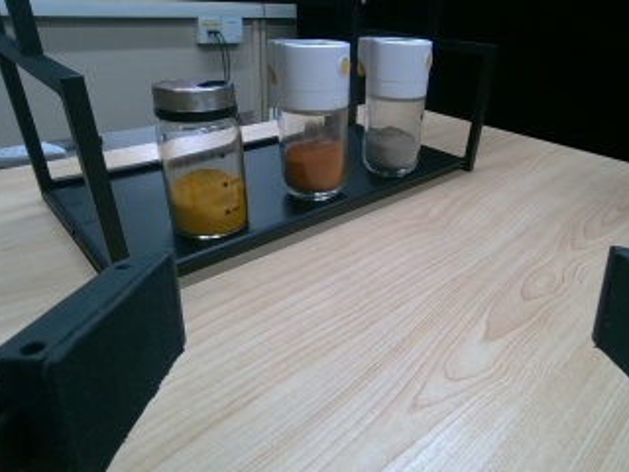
1. how far away is the surface at column 134, row 441 from the surface at column 514, row 349
211 millimeters
2. What is the distance between the camera and the surface at column 496, row 315?
280 millimeters
3. Need depth of the surface at column 134, row 441 from the camera.
200 millimeters
4. If you measured from the camera, would the surface at column 195, row 183 or the surface at column 514, row 349 be closer?
The surface at column 514, row 349
5. From the camera's viewpoint, is the surface at column 69, row 160 closer in than the surface at column 368, row 419?
No
6. How far are the surface at column 496, row 315 and the surface at column 195, row 183 from each other?
231 millimeters
7. How far into the scene is the surface at column 217, row 38, counting from the camera?
1738 millimeters
8. I need the actual distance from the surface at column 69, row 160 to the surface at column 217, row 38, not the on-screen one.
1409 millimeters
